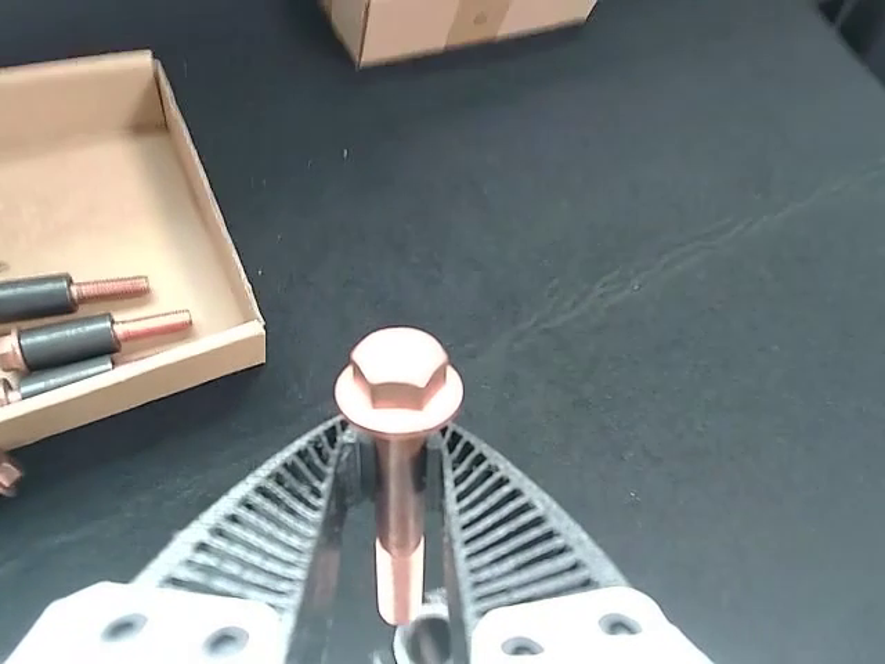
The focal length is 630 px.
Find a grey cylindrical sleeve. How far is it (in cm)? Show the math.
Pixel: (57, 345)
Endpoints: (64, 323), (73, 361)
Apparent span = √((73 - 64)² + (361 - 323)²) = 39 px
Physical span ≈ 1.6 cm
Distance = focal length × physical span / apparent span = 630 × 1.6 / 39 = 25.8 cm
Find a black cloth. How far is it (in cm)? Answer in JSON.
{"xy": [625, 208], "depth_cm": 39.0}
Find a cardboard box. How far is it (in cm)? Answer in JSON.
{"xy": [105, 194], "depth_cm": 29.0}
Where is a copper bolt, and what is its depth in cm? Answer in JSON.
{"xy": [397, 390], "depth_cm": 10.5}
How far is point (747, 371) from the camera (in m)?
0.369
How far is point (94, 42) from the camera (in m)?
0.322
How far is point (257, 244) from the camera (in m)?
0.308
